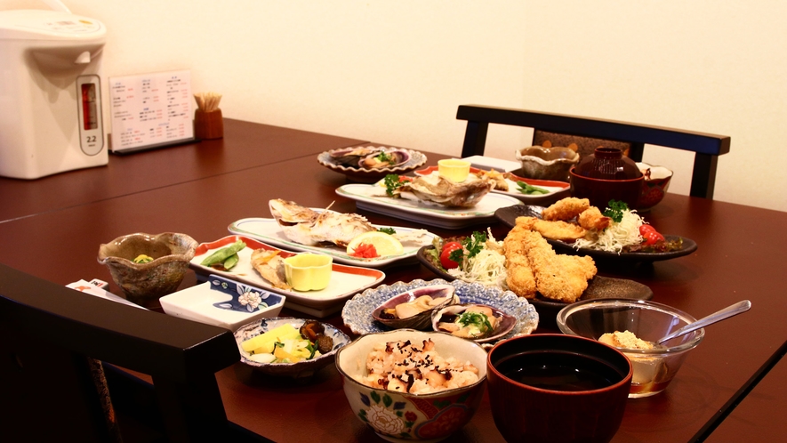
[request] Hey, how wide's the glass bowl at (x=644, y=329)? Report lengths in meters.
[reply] approximately 0.115 metres
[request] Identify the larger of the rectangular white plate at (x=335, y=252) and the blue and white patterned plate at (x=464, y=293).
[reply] the rectangular white plate
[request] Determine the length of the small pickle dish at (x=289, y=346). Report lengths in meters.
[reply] approximately 0.096 metres
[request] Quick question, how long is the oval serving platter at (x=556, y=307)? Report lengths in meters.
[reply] approximately 0.234 metres
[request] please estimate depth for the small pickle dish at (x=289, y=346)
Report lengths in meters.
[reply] approximately 0.973 metres
